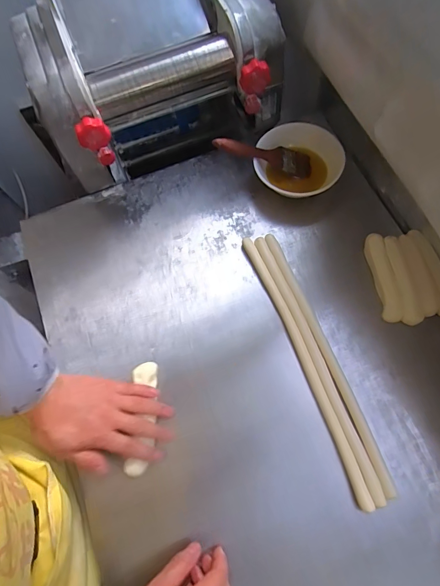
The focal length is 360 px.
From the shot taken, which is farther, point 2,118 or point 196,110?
point 2,118

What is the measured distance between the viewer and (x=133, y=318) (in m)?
0.571

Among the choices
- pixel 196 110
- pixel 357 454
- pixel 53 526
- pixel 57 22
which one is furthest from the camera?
pixel 196 110

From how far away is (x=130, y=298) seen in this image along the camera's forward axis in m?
0.592

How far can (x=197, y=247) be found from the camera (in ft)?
2.059

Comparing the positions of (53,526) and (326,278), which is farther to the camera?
(326,278)

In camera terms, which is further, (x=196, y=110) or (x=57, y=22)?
(x=196, y=110)

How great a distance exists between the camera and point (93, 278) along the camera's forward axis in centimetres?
61.9

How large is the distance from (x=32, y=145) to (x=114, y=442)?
122.0cm

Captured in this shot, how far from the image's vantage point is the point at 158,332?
55.2 cm

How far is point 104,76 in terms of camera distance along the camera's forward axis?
541 mm

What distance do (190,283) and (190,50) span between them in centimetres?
34.4

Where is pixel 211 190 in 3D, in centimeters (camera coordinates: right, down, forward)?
(-1.5, -18.5, 66.1)

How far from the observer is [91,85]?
0.531m

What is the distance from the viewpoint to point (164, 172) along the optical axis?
0.684m

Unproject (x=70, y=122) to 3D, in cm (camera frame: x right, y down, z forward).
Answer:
(-21.2, -24.2, 53.1)

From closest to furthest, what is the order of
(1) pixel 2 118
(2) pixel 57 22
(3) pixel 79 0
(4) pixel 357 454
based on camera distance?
(4) pixel 357 454
(2) pixel 57 22
(3) pixel 79 0
(1) pixel 2 118

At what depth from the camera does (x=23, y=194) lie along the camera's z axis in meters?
1.487

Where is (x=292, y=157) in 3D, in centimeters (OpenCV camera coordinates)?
(12.9, -23.7, 63.1)

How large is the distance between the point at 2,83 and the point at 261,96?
0.824m

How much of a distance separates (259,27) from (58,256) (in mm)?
477

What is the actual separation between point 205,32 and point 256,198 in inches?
10.59

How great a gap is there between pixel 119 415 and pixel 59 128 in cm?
41.5
